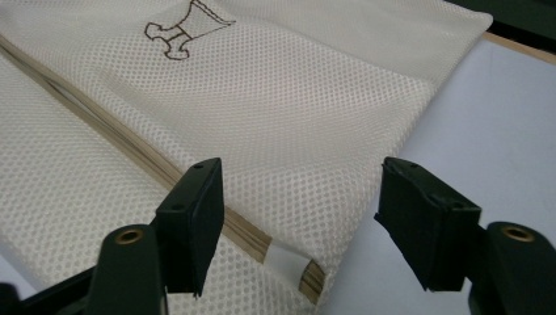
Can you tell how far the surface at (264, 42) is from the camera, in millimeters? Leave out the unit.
266
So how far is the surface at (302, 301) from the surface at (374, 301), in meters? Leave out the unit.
0.050
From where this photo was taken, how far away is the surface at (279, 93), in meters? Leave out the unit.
0.248
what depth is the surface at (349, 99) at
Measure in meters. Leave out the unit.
0.244
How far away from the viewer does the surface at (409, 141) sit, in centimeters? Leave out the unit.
23.6
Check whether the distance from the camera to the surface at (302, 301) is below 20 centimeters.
Yes
